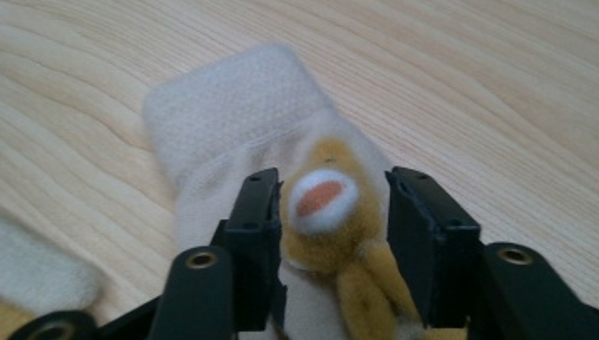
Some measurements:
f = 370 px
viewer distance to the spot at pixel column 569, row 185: 16 cm.
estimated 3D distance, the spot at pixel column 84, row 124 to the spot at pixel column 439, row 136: 16 cm.
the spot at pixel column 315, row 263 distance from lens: 12 cm.
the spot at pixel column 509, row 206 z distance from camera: 15 cm.
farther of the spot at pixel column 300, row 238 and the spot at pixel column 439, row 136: The spot at pixel column 439, row 136.
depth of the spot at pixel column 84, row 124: 17 cm.
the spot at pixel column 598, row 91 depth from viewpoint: 18 cm.
